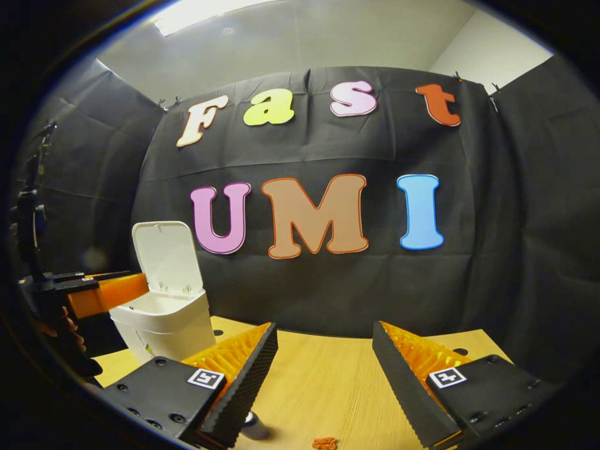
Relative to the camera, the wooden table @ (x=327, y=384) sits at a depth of 0.404 metres.
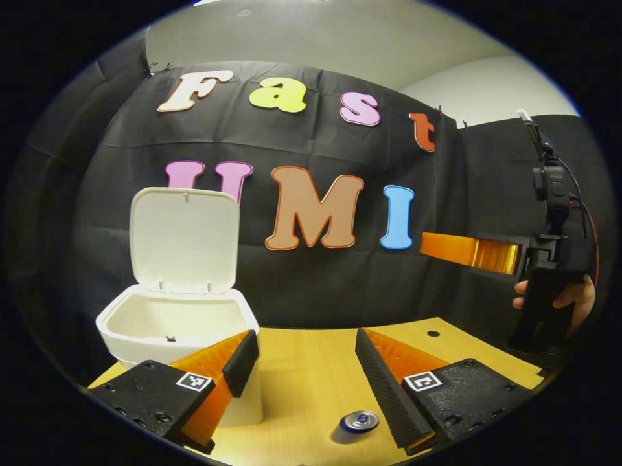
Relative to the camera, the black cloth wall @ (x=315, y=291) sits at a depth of 0.723 metres.
